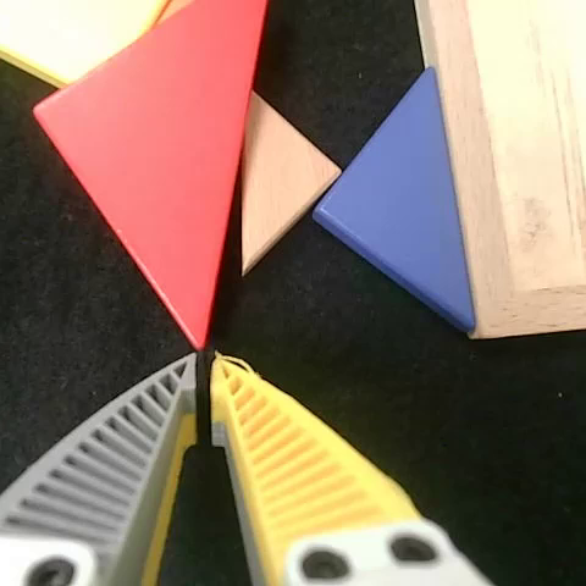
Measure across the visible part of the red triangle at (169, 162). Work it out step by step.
Actual span ≈ 4.2 cm
Edges: (53, 142), (235, 174)
Apparent span = sqrt((235 - 53)^2 + (174 - 142)^2) = 185 px
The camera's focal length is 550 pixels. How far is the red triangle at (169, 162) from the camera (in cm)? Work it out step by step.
Distance from the camera = focal length * actual span / apparent span = 550 * 4.2 / 185 = 12.5 cm
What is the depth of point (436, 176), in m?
0.134
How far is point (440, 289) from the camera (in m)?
0.130
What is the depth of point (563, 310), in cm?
12.9
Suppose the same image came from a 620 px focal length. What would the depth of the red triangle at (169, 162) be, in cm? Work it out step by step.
Distance from the camera = focal length * actual span / apparent span = 620 * 4.2 / 185 = 14.1 cm
